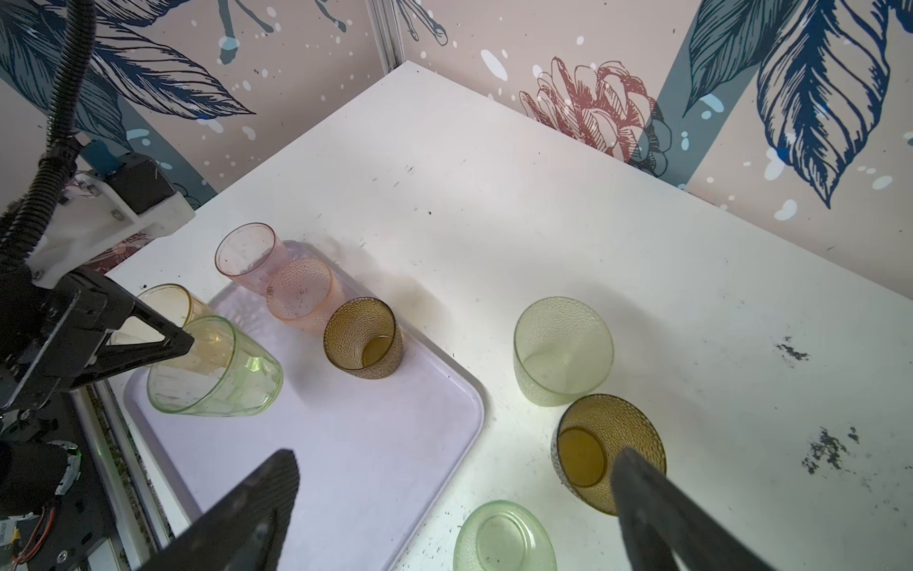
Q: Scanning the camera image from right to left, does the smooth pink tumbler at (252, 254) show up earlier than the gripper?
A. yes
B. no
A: B. no
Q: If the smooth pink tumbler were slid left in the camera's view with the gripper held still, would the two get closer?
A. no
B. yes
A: A. no
